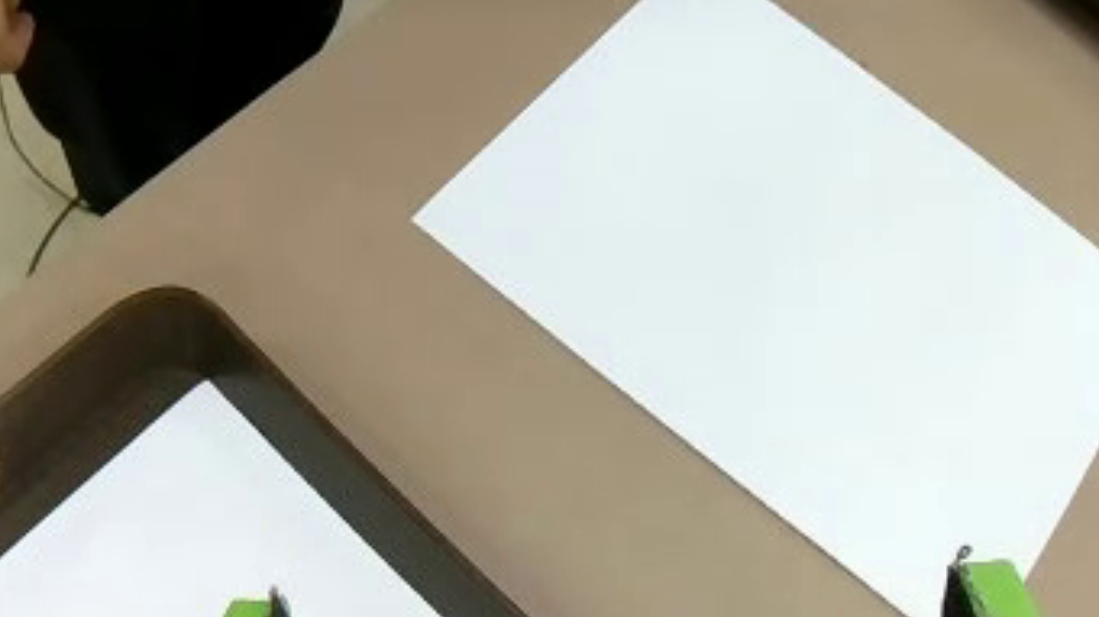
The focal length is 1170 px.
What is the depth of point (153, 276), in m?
0.454
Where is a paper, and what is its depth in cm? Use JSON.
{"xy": [787, 263], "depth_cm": 50.1}
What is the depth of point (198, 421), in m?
0.427
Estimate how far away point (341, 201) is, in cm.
48.2
